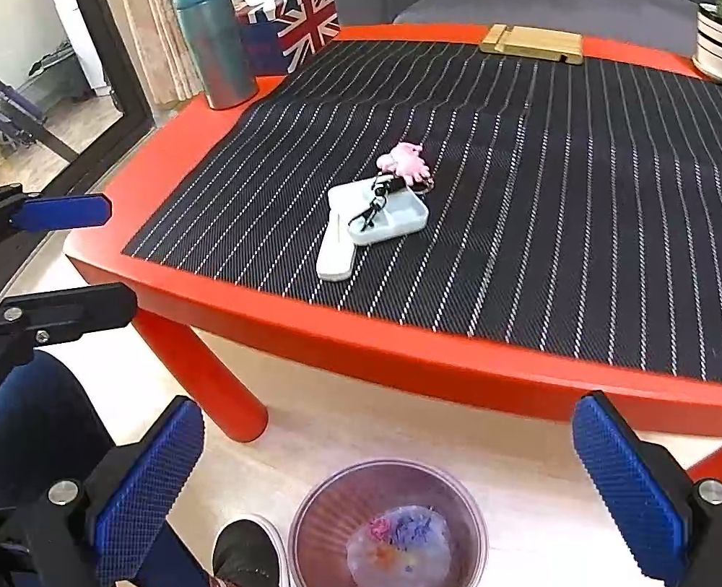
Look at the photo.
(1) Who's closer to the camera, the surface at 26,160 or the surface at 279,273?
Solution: surface at 279,273
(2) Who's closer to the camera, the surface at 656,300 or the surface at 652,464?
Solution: surface at 652,464
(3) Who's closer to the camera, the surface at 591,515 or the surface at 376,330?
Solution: surface at 376,330
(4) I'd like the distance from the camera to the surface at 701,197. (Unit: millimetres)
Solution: 271
